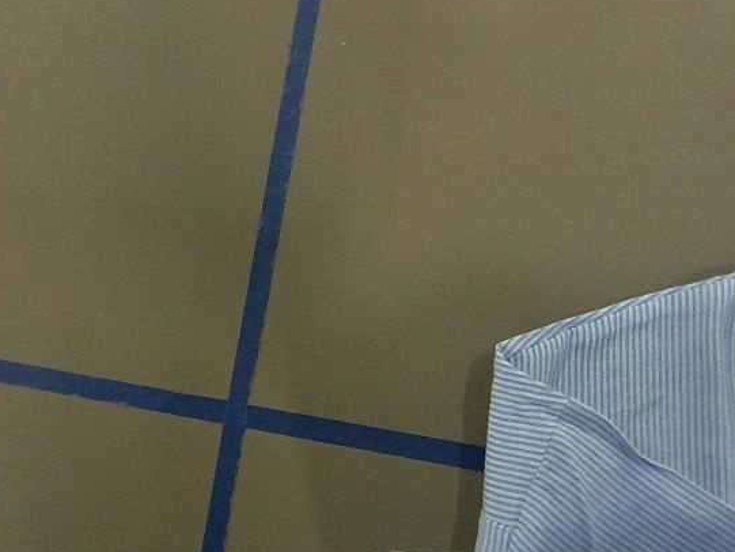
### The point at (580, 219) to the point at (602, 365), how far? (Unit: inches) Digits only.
2.4

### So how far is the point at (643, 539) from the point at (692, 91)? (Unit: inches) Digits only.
7.2

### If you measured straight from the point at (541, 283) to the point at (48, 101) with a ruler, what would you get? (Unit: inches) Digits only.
9.3

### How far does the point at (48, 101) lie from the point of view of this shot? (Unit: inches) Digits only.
11.3

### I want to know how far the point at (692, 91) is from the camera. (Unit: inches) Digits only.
10.5

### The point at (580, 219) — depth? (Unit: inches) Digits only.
10.4

